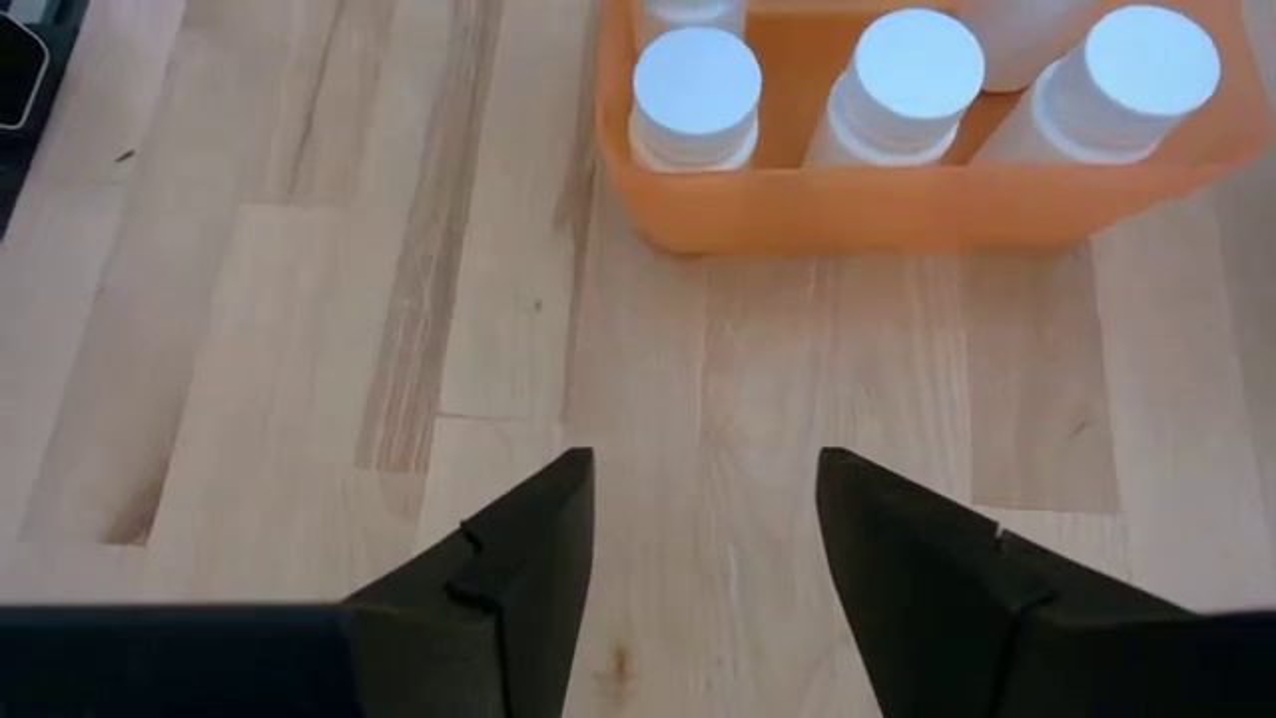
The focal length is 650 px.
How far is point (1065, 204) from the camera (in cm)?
19.7
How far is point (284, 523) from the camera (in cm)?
22.5
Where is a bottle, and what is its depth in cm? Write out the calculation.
Location: (906, 88)
Edges: (844, 74), (956, 130)
Size in the image = √((956 - 844)² + (130 - 74)²) = 125 px
Real size ≈ 3.5 cm
Distance from the camera = focal length · real size / size in the image = 650 · 3.5 / 125 = 18.2 cm
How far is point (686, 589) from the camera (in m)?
0.214
